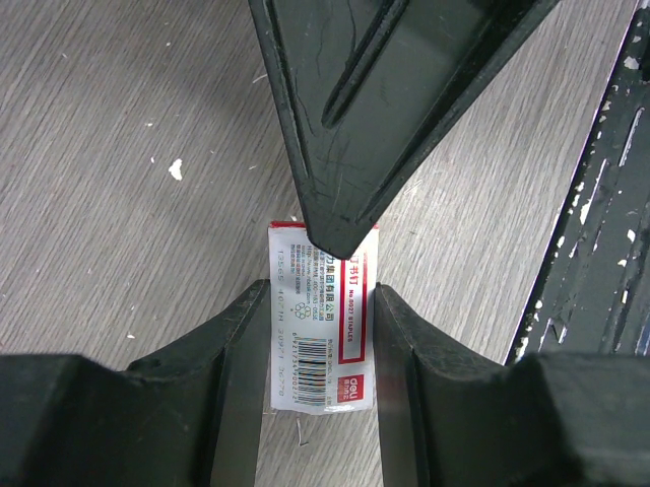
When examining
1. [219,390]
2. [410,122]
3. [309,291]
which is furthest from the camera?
[309,291]

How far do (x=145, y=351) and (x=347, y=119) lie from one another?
0.151 m

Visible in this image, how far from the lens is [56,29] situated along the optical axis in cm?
20.1

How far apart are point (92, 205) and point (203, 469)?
0.535 feet

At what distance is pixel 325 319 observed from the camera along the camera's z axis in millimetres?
137

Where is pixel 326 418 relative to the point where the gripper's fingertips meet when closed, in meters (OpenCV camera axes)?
(0.003, 0.066, 0.039)

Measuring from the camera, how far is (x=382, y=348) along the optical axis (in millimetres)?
105

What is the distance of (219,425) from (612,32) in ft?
0.966

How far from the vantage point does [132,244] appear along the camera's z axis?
0.191 m

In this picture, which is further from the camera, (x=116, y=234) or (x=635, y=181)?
(x=635, y=181)

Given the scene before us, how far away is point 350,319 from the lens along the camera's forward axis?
138mm

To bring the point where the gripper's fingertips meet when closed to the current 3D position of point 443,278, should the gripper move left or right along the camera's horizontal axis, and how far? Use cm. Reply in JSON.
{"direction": "right", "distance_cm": 6.2}

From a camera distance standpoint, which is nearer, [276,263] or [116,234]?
[276,263]

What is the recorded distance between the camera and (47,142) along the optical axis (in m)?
0.193

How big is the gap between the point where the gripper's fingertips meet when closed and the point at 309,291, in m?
0.014

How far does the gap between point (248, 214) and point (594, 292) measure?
0.612 ft

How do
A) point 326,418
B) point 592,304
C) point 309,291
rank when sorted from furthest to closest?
point 592,304 > point 326,418 > point 309,291

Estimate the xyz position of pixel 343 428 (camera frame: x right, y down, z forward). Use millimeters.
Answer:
(9, 88, 189)

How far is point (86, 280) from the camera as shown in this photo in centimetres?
18.7

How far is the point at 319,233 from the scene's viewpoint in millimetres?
105

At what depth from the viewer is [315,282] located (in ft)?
0.444

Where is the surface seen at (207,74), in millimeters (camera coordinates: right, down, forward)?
(-61, -88, 205)

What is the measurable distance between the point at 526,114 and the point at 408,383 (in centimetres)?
20.1

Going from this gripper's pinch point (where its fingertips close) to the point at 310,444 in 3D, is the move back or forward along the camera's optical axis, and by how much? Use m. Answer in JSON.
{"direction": "forward", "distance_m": 0.037}

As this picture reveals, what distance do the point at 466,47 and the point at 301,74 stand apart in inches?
1.43

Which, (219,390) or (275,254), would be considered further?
(275,254)

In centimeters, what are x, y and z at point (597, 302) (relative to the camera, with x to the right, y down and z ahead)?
(14.5, 3.1, 20.9)
